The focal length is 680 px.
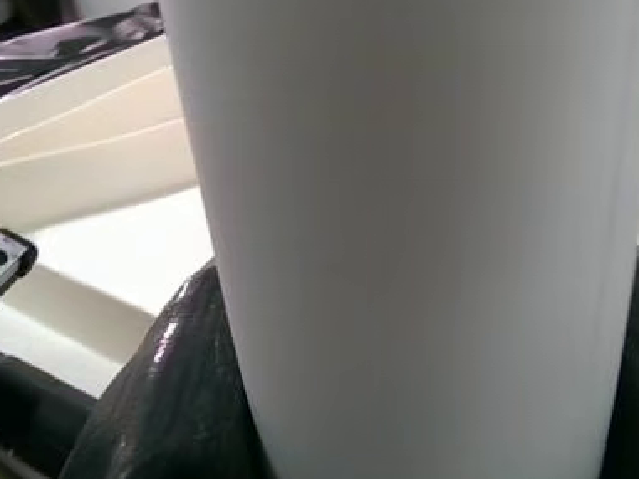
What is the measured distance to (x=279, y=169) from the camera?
5.4cm

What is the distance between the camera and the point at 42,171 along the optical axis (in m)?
0.291

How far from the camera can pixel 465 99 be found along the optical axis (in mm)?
53

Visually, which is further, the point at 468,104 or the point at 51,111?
the point at 51,111

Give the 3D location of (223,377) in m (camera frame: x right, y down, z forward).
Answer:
(-0.009, 0.012, 0.062)

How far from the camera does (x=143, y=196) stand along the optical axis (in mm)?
306

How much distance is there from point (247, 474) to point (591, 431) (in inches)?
1.21

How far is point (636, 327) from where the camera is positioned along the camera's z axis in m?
0.062

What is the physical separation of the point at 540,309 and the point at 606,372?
0.011 m

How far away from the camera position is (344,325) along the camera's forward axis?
0.054 metres

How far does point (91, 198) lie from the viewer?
11.72 inches

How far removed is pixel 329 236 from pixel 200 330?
0.065 feet

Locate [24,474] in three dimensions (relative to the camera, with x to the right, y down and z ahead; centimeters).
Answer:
(-6.7, 5.4, 16.1)

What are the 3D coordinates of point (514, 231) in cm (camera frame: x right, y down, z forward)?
(1.5, -0.1, 5.2)

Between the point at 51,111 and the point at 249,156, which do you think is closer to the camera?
the point at 249,156

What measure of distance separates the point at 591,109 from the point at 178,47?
0.035 meters

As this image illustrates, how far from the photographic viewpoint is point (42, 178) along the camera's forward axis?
291 millimetres

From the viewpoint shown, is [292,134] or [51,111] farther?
[51,111]

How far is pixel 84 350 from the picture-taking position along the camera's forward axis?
0.212 metres
